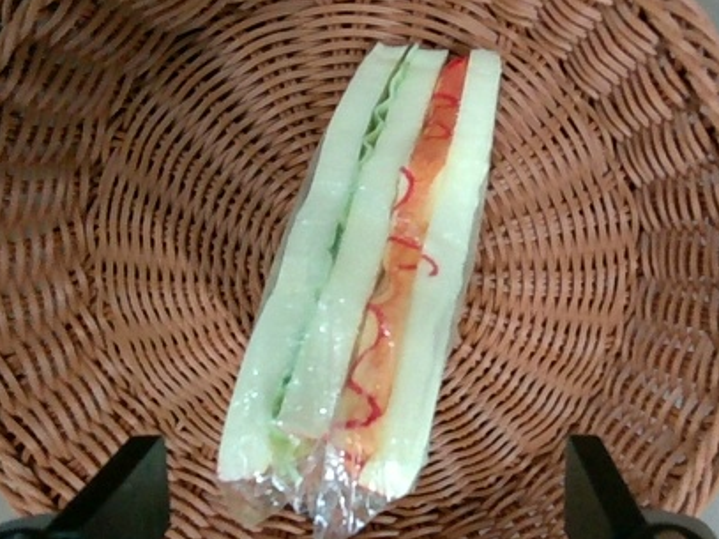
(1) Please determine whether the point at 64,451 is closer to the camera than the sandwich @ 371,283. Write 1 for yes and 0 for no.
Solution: 0
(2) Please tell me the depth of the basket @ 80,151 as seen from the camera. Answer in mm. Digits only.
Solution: 270
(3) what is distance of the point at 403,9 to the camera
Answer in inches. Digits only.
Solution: 9.6
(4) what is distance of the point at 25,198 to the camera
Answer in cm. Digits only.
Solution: 26.3
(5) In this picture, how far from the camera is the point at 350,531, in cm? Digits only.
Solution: 16.5
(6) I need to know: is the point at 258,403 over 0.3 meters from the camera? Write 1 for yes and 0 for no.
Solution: 0
